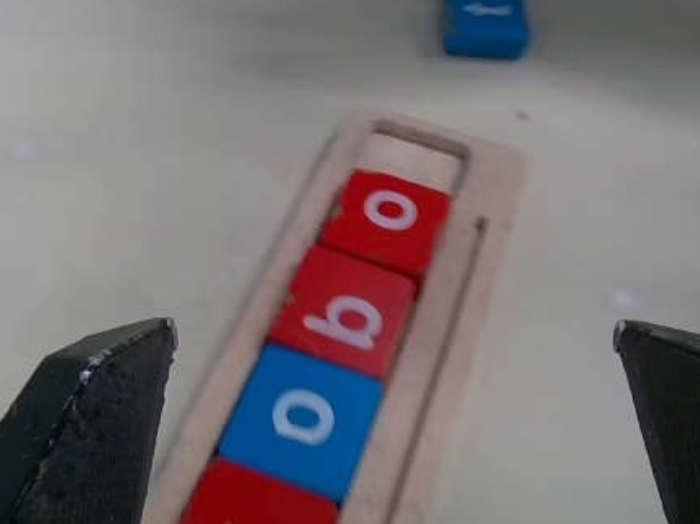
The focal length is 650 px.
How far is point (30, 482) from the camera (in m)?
0.061
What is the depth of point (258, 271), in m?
0.180
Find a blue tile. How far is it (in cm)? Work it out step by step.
Pixel: (487, 20)
Edges: (441, 17), (529, 25)
Span in the image = √((529 - 441)² + (25 - 17)²) = 88 px
Real span ≈ 3.2 cm
Depth = focal length × real span / span in the image = 650 × 3.2 / 88 = 23.6 cm
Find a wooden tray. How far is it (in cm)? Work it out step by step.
Pixel: (446, 359)
Edges: (203, 376), (444, 447)
Span in the image = √((444 - 203)² + (447 - 376)²) = 251 px
Real span ≈ 6.2 cm
Depth = focal length × real span / span in the image = 650 × 6.2 / 251 = 16.1 cm
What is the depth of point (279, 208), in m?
0.192
